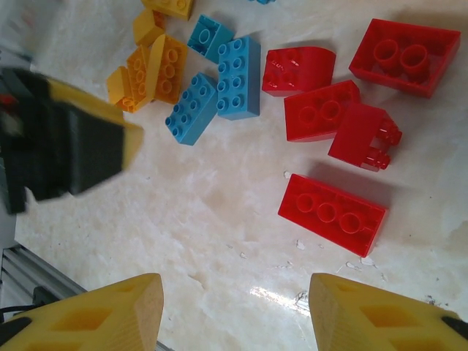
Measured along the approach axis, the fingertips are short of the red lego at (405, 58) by 11 cm.
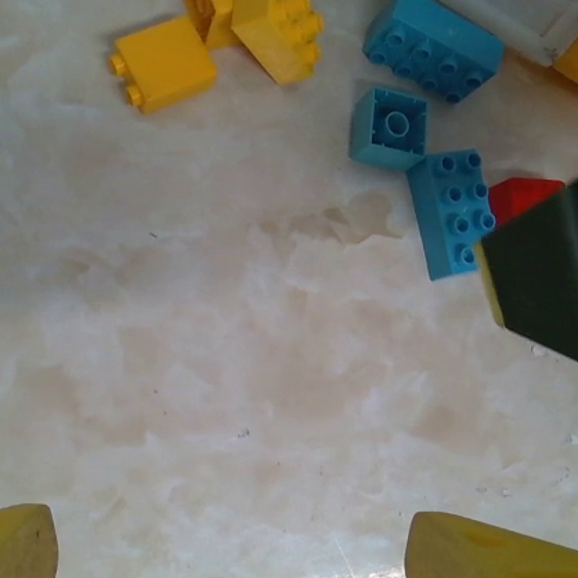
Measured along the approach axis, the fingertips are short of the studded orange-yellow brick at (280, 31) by 21 cm.
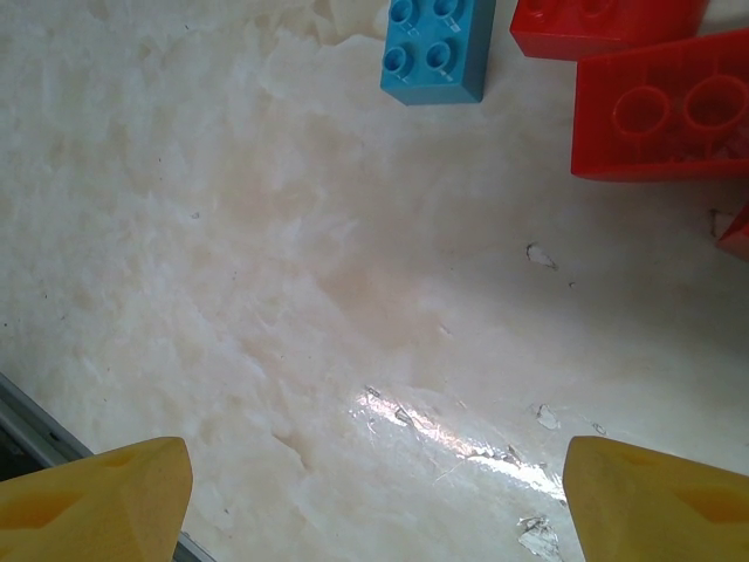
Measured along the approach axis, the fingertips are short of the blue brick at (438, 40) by 10 cm.
